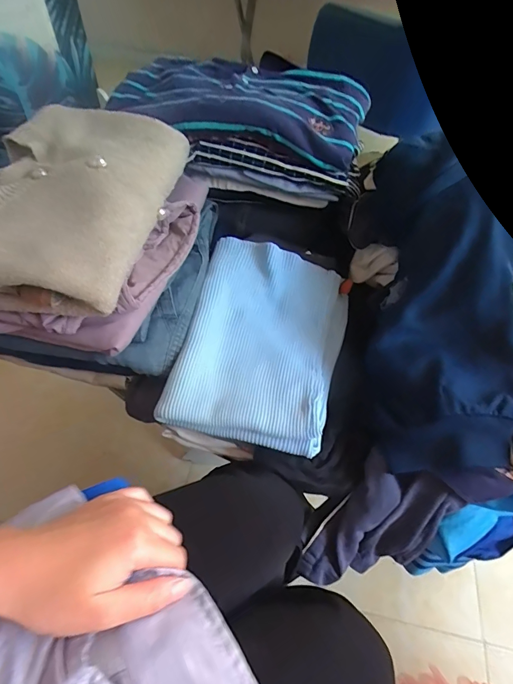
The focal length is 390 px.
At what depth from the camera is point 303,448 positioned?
37.9 centimetres

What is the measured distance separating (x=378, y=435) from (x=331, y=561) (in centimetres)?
13.4

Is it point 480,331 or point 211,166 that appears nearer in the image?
point 480,331

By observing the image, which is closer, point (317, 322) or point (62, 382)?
point (317, 322)

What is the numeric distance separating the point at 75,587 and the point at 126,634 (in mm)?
47

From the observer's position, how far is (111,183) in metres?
0.368

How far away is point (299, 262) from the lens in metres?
0.519

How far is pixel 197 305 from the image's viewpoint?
45.6cm

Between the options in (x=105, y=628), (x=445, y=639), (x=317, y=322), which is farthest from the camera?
(x=445, y=639)

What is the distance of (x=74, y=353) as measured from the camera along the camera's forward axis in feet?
1.345

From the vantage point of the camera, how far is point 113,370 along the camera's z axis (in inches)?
17.07

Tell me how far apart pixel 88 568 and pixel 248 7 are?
7.499 ft

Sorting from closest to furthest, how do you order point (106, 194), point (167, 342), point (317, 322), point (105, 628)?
point (105, 628) → point (106, 194) → point (167, 342) → point (317, 322)

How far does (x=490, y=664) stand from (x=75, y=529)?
77.9cm

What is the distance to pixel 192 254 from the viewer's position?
0.496 m

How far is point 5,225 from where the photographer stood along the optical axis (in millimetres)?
348

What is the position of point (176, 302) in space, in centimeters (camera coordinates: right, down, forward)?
(-9.1, -4.5, 43.8)

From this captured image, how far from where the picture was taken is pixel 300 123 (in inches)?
18.43

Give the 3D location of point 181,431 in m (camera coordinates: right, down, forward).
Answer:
(-0.082, 0.098, 0.421)

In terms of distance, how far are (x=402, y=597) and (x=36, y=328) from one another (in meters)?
0.825

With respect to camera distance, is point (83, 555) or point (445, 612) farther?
point (445, 612)

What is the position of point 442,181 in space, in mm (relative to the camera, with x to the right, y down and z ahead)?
(209, -180, 433)

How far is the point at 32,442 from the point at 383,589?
0.914 m
